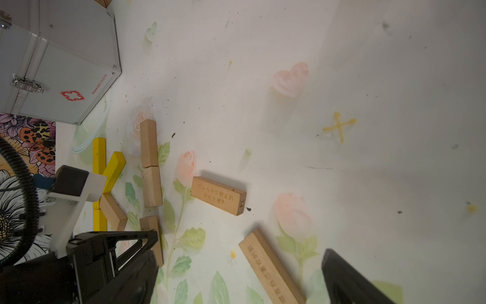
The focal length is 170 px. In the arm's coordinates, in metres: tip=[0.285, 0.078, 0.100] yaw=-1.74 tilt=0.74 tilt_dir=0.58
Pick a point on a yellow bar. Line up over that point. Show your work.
Yellow bar: pixel (99, 157)
Spot straight below the gripper: (288, 215)
Gap right in the picture ~ -0.417 m
Gap up in the picture ~ 0.067 m
Picture right, in the arm's axes = (cos(yaw), sin(yaw)) = (cos(-1.74), sin(-1.74)) = (-0.168, -0.986)
Picture up, in the arm's axes = (-sin(yaw), cos(yaw)) = (0.986, -0.168)
Move = gap right * picture right + gap up * picture up = -0.417 * (-0.168, -0.986) + 0.067 * (0.986, -0.168) = (0.136, 0.400) m
Goal = tip + move = (0.285, 0.078) + (0.136, 0.400) = (0.421, 0.478) m
Length of the move = sqrt(0.136**2 + 0.400**2) = 0.422 m
Lined up to begin with (within 0.02 m)? 0.422 >= 0.02, so no
